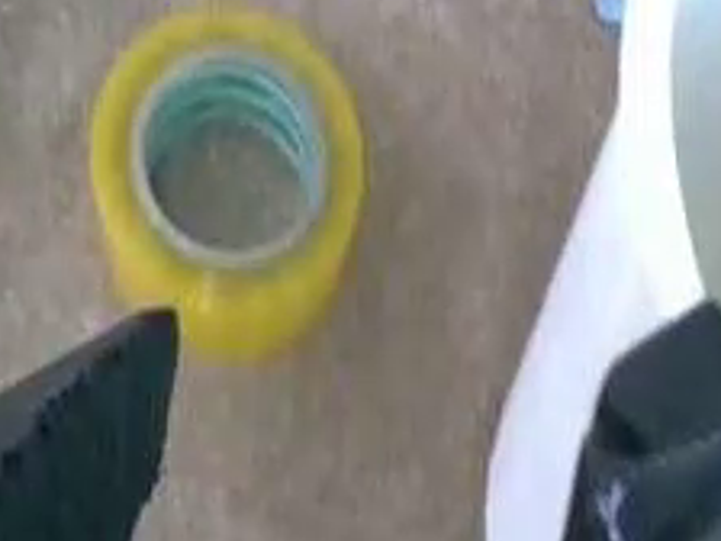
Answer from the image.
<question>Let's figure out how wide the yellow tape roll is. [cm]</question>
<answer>11.9 centimeters</answer>
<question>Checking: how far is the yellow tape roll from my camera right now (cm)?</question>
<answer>46.5 centimeters</answer>
